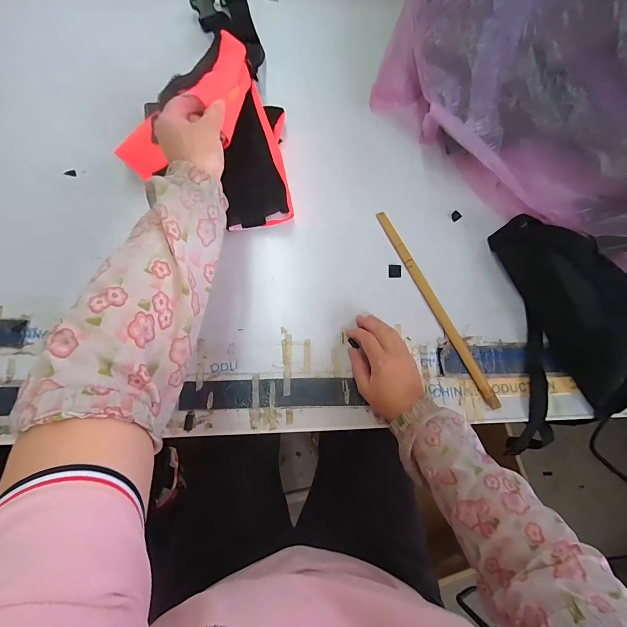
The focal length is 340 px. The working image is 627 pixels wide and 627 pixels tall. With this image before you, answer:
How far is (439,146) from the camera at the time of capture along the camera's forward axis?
1.908 feet

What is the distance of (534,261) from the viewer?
486 millimetres

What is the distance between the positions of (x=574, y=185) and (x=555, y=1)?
26.2 cm

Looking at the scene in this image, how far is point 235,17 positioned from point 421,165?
1.467 ft

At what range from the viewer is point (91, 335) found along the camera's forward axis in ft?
0.83

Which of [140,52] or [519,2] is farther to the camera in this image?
[140,52]

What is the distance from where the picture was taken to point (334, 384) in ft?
1.59

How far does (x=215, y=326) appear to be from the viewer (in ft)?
1.63

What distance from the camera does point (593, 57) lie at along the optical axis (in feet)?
1.55

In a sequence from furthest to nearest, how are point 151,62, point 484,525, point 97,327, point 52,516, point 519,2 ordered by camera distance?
point 151,62, point 519,2, point 484,525, point 97,327, point 52,516

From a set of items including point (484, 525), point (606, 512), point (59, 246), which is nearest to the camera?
point (484, 525)

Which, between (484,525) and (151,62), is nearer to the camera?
(484,525)

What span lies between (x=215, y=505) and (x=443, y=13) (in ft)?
2.70

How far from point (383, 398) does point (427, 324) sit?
144 millimetres

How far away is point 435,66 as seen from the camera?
1.673 feet

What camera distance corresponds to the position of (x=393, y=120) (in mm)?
608

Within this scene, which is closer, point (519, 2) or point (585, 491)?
point (519, 2)

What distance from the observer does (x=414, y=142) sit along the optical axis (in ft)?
1.96

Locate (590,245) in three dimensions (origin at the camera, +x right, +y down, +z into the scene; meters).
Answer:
(0.407, -0.100, 0.496)

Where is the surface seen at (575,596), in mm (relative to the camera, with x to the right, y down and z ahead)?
(212, 229, 274)

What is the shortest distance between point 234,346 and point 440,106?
0.46 meters

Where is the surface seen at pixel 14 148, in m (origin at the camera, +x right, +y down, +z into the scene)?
(-0.516, -0.285, 0.586)

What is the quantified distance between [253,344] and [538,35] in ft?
1.99
